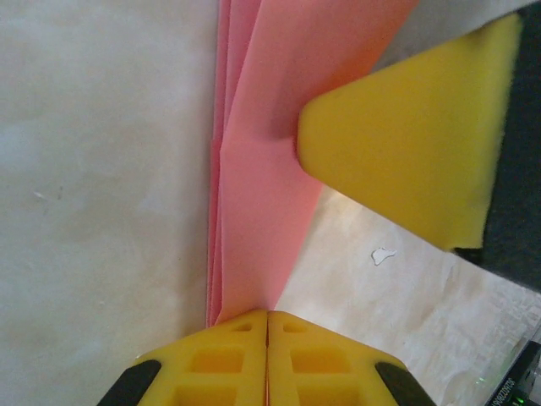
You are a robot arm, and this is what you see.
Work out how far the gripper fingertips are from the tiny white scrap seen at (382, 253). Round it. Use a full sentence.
The straight-line distance between the gripper tips and the tiny white scrap seen at (382, 253) is 6 cm.

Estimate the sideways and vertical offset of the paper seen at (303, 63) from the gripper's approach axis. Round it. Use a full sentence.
To line the gripper up with the paper seen at (303, 63) in its own frame, it should move 1 cm to the right and 7 cm up.

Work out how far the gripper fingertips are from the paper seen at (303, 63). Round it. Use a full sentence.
The straight-line distance between the gripper tips and the paper seen at (303, 63) is 7 cm.

